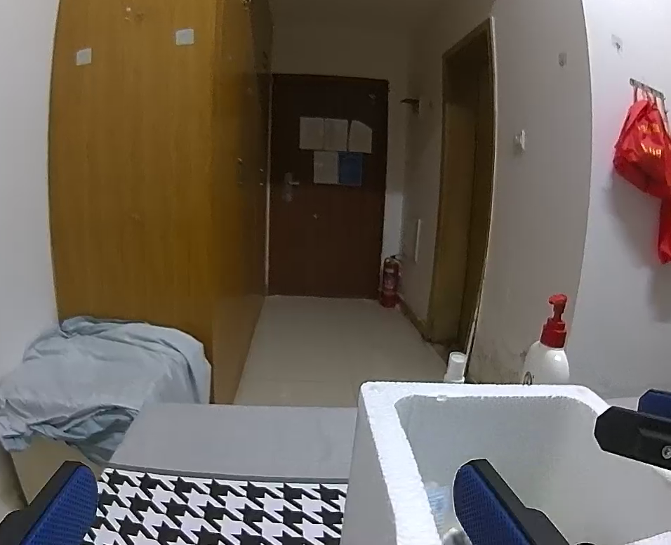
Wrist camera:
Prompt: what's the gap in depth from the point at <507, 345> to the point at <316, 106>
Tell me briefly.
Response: Roughly 183.9 centimeters.

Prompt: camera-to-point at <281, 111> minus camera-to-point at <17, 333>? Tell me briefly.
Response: About 263.3 centimeters.

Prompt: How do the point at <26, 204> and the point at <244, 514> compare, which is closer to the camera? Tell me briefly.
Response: The point at <244, 514> is closest.

